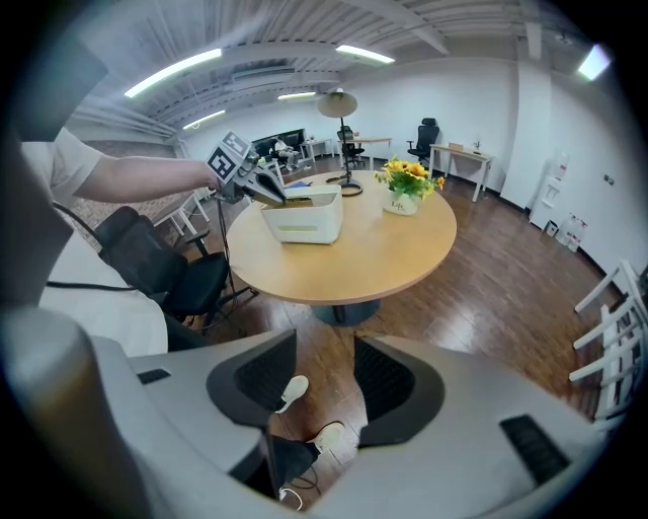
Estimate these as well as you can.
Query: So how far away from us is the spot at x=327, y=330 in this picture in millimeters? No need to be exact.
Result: about 1002 mm
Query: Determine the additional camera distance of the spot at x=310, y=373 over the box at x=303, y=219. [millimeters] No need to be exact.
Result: about 450 mm
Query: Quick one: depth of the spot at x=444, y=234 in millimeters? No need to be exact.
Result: about 390 mm
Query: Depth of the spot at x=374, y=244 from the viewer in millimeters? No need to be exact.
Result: about 409 mm
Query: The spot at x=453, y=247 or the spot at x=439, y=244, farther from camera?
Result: the spot at x=453, y=247
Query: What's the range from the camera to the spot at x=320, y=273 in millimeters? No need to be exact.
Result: about 372 mm
